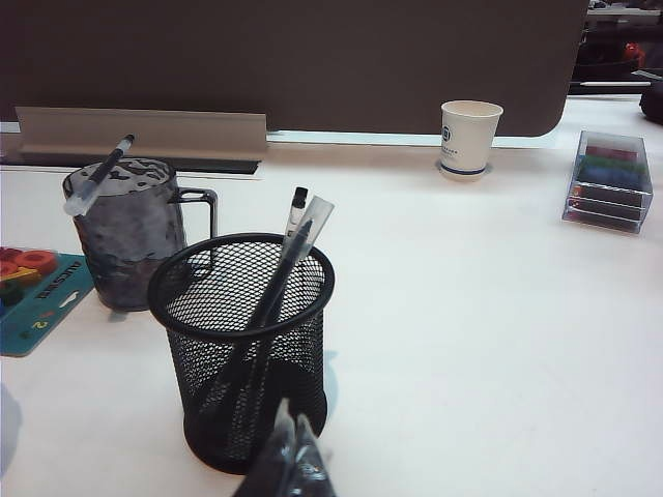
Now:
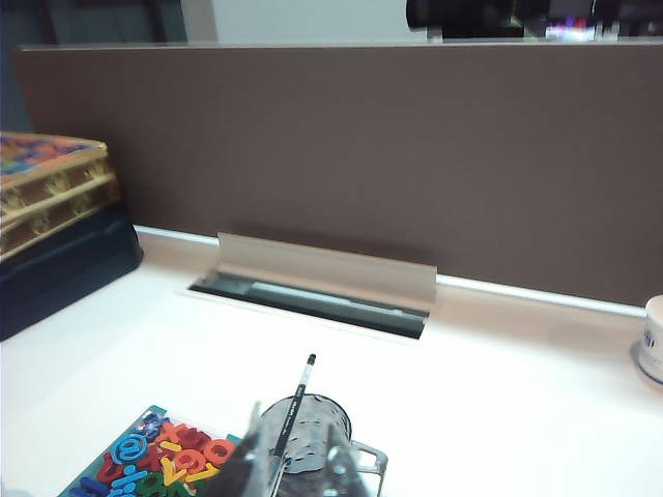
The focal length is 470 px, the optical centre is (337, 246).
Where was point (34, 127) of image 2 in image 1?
out of view
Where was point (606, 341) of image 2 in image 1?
[416, 161]
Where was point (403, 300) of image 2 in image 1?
[236, 155]
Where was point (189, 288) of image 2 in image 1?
out of view
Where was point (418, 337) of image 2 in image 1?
[251, 173]
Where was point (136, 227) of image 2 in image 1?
out of view
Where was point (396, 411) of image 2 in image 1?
[232, 217]
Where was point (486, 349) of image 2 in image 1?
[316, 174]
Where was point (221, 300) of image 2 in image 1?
[27, 169]
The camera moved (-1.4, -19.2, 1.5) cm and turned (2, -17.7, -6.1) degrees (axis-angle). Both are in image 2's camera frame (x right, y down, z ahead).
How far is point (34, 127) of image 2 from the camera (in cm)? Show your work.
Match in image 1: out of view, so can't triangulate
Estimated depth ~ 88.7 cm
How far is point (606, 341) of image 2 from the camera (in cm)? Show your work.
Match in image 1: (416, 161)
Lens distortion: small
Without the rotation = (416, 161) rotated by (-2, 17.7, 6.1) degrees = (587, 188)
Shift in y = 188 - 341 = -153 px
Pixels from centre = 188 - 246 = -58 px
Depth = (focal length * move down - pixels from centre * move ahead) / shift = (470 * (-19.2) - (-58) * 1.5) / (-153) = (-9024 - (-87)) / (-153) = -8937 / (-153) = 58.4 cm
